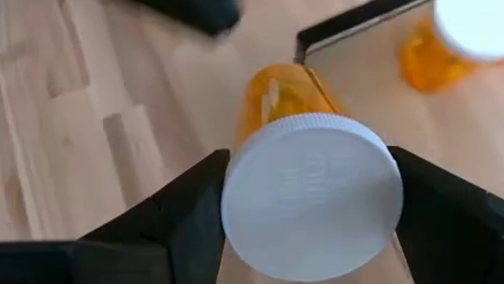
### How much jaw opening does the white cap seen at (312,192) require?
4 centimetres.

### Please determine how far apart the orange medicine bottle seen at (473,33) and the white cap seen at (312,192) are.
12 centimetres.

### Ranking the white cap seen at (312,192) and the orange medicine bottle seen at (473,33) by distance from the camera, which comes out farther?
The orange medicine bottle.

